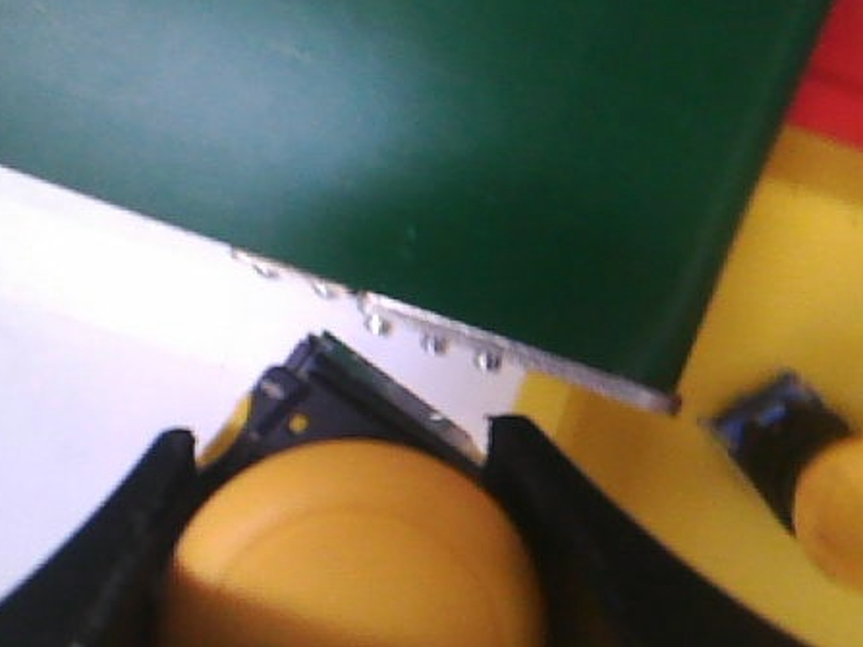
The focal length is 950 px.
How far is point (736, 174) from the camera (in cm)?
21.8
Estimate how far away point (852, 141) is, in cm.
25.3
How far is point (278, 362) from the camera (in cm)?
29.7
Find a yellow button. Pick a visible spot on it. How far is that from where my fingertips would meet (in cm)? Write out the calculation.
Where the fingertips would meet: at (359, 500), depth ≈ 11.7 cm
Yellow button: at (352, 584), depth ≈ 8.7 cm
Forward = object depth - fingertip depth = 8.7 - 11.7 = -3.0 cm
Right of the fingertips ≈ -0.1 cm
Down from the fingertips ≈ 0.0 cm
Straight-line distance = √(forward² + right² + down²) = √((-3.0)² + (-0.1)² + 0.0²) = 3.0 cm
